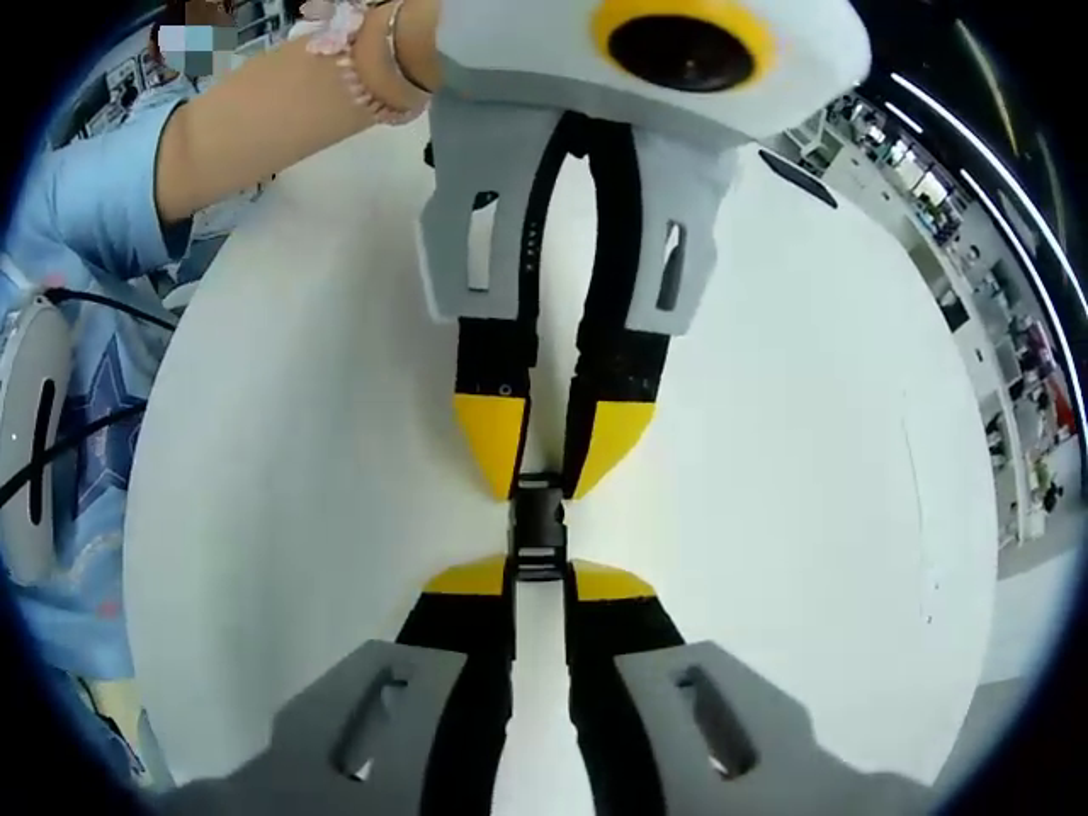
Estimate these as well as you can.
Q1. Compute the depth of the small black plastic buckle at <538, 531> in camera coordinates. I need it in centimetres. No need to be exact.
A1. approximately 13 cm

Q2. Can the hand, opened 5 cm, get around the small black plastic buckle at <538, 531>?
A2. yes

